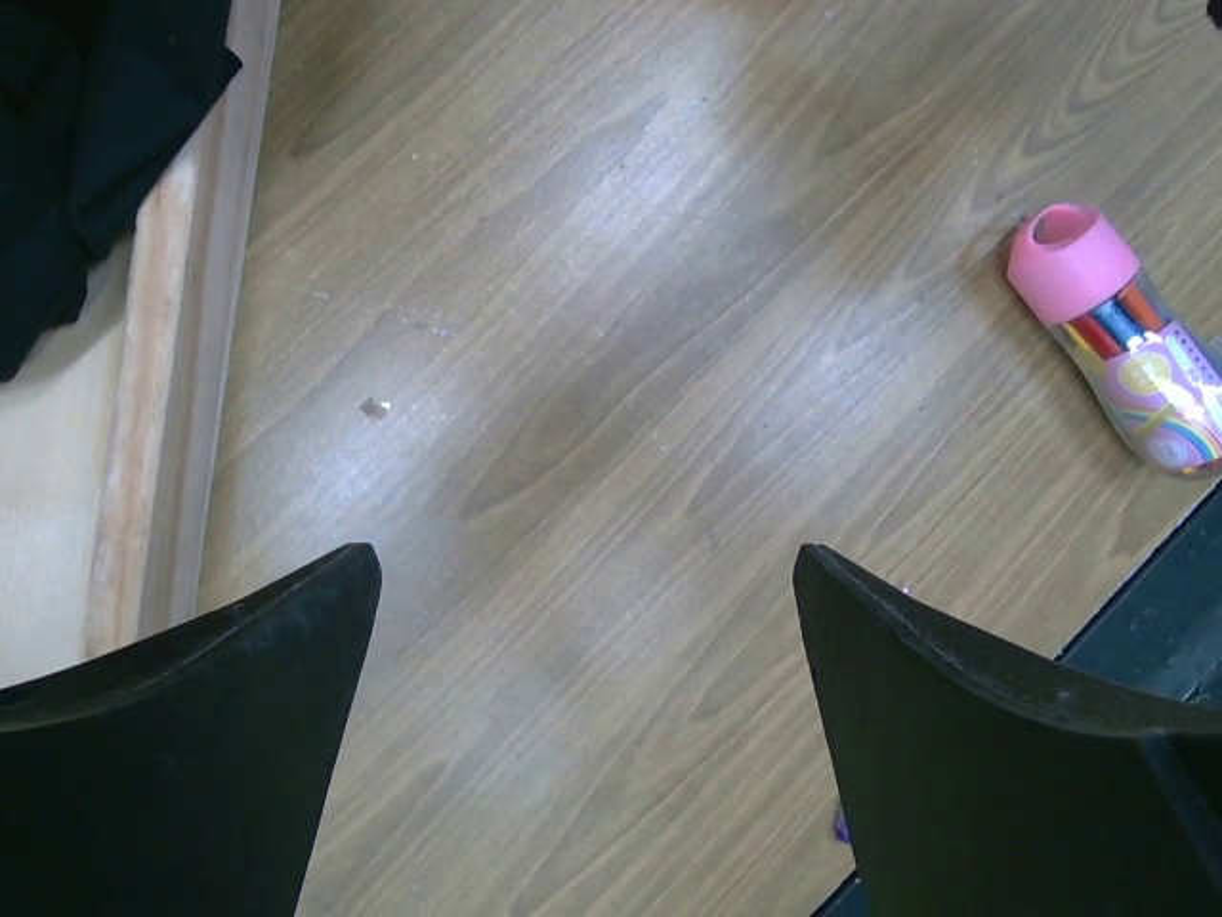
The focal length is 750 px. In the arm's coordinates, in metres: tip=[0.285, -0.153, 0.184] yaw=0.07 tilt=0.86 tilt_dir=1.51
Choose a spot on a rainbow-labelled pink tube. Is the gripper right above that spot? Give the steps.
Rainbow-labelled pink tube: pixel (1152, 373)
Spot straight below the gripper: (545, 504)
Gap right in the picture ≈ 0.253 m
Gap up in the picture ≈ 0.053 m
Picture right, in the arm's axes = (cos(yaw), sin(yaw)) = (cos(0.07), sin(0.07)) = (0.998, 0.070)
Picture up, in the arm's axes = (-sin(yaw), cos(yaw)) = (-0.070, 0.998)
Move = gap right × picture right + gap up × picture up = 0.253 × (0.998, 0.070) + 0.053 × (-0.070, 0.998) = (0.249, 0.071) m
Goal = tip + move = (0.285, -0.153) + (0.249, 0.071) = (0.534, -0.082) m
Length of the move = √(0.249² + 0.071²) = 0.259 m
Lined up (within 0.02 m)? 0.259 ≥ 0.02, so no
